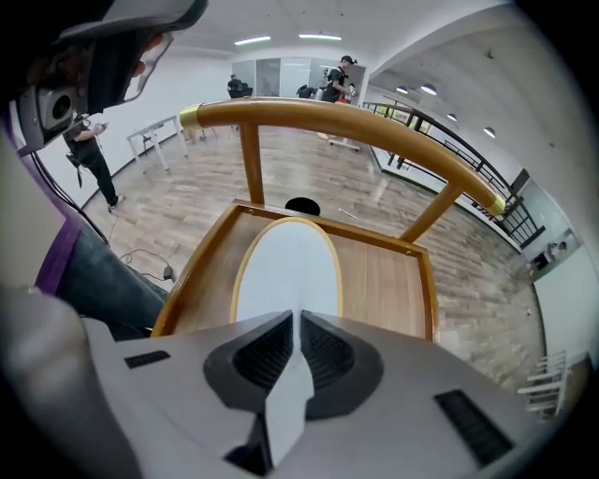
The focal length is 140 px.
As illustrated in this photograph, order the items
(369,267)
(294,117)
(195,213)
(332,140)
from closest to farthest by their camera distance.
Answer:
(294,117)
(369,267)
(195,213)
(332,140)

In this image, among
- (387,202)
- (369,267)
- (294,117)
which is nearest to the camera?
(294,117)

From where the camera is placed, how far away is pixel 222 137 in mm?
2294

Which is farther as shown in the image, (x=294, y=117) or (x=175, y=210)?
(x=175, y=210)

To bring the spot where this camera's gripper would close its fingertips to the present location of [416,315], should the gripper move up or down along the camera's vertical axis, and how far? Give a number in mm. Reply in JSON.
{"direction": "down", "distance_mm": 36}

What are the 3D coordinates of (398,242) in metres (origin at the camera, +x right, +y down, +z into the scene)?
(0.141, -0.001, 0.174)

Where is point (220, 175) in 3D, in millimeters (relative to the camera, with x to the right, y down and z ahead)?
(-886, -787, 1424)

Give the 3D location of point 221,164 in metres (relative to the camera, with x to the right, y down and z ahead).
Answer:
(-0.996, -1.044, 1.586)

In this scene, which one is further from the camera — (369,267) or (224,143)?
(224,143)

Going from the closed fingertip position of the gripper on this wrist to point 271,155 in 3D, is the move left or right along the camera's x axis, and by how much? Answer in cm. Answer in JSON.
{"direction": "left", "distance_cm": 35.9}

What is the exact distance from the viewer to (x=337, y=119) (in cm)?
9.3

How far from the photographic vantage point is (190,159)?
172.3cm

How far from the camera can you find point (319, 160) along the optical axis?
5.949 feet

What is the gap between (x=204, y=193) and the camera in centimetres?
123.8

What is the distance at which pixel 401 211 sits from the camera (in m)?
1.31

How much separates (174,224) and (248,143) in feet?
4.39

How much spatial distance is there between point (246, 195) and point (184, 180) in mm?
978

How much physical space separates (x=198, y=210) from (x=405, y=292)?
56.62 inches

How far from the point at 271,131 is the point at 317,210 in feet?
9.65

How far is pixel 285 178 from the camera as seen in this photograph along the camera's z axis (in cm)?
147.3

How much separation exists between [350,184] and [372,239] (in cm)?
156.3

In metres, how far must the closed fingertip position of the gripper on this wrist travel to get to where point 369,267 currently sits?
0.12

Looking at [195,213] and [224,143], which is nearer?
[195,213]

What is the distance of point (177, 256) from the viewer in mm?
856

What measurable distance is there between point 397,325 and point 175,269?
1180 millimetres

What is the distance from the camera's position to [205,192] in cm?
124.8

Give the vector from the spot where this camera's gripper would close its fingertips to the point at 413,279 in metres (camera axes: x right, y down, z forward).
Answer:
(0.165, -0.004, 0.052)
